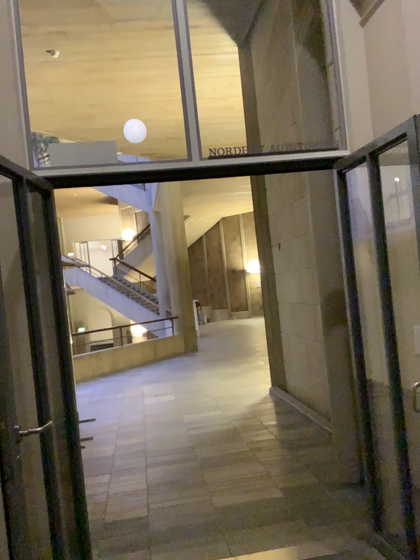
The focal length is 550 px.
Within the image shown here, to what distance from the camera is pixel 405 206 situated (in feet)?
9.37

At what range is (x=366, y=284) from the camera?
287 cm

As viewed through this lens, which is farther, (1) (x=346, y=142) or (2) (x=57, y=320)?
(1) (x=346, y=142)

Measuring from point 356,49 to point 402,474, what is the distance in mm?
2370

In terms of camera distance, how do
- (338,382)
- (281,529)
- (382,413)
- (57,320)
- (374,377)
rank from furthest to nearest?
1. (338,382)
2. (281,529)
3. (382,413)
4. (374,377)
5. (57,320)

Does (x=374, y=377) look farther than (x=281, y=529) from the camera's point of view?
No

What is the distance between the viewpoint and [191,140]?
10.0ft

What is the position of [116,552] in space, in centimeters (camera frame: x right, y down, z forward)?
(-54, 159, 320)

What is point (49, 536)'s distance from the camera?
94.8 inches

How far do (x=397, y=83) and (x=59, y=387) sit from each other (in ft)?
7.42

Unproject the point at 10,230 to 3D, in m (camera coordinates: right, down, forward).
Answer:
(-0.79, -0.20, 2.19)

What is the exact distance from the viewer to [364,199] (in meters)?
2.94

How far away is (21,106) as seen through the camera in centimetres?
285

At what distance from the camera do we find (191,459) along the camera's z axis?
4.73 meters

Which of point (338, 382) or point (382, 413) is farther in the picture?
point (338, 382)

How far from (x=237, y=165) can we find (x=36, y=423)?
5.58 ft

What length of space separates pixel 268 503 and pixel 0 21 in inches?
130

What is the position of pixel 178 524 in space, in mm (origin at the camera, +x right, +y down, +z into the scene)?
(-201, 1560, 3504)

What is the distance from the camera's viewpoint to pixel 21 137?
9.20ft

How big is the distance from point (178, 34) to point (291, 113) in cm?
152

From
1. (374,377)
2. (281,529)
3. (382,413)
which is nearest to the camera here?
(374,377)

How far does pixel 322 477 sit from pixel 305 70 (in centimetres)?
307

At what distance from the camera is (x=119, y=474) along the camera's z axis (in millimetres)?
4511
